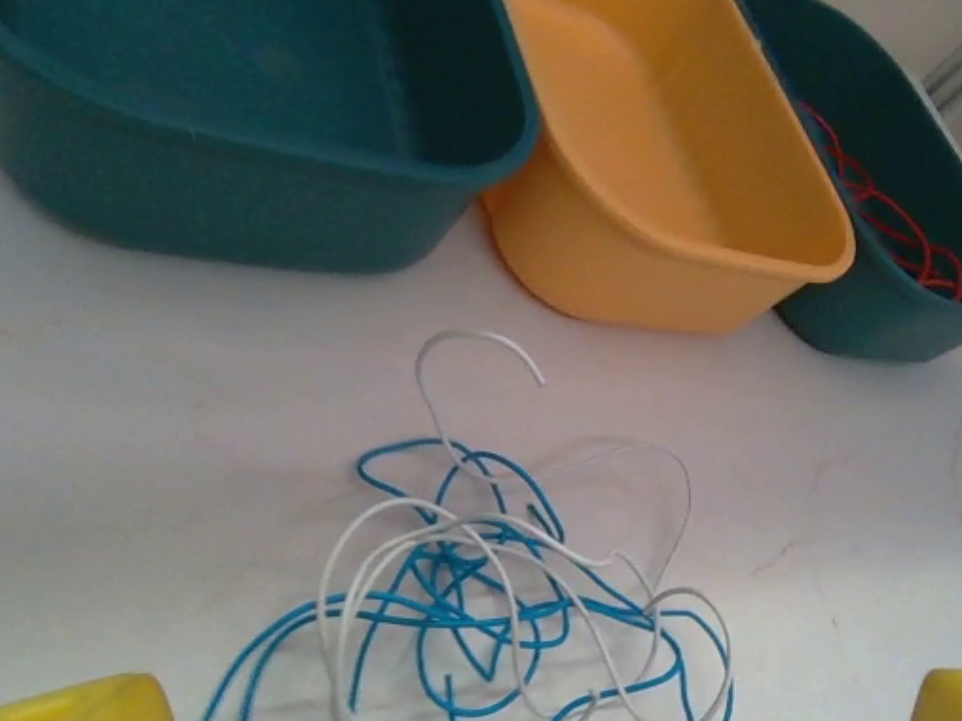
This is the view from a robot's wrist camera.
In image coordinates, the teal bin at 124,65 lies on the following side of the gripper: left.
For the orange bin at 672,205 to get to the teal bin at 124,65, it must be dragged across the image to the left.
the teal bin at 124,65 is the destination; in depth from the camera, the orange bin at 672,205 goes closer
